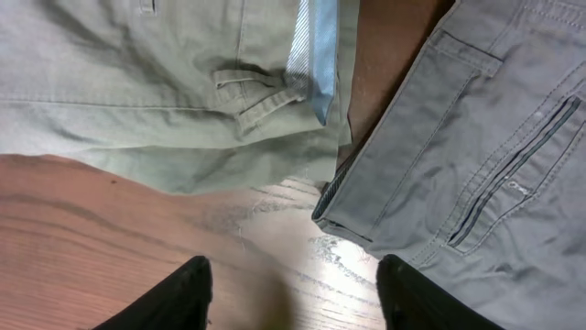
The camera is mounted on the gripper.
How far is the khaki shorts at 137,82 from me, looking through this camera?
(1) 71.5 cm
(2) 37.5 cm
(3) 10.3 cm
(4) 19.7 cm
4
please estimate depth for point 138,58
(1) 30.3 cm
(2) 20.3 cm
2
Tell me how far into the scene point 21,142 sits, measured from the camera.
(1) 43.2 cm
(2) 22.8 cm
2
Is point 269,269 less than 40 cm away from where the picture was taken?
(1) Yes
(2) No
1
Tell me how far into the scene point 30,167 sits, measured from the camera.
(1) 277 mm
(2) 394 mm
1
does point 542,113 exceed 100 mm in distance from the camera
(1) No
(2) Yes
2
